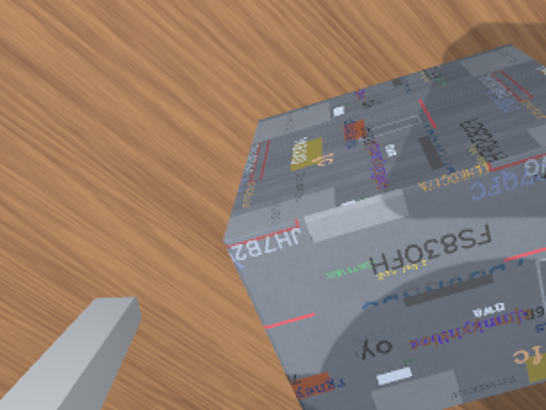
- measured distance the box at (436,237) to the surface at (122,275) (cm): 11.5
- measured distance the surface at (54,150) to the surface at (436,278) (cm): 11.3
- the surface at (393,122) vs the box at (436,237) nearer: box at (436,237)
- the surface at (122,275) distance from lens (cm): 18.5
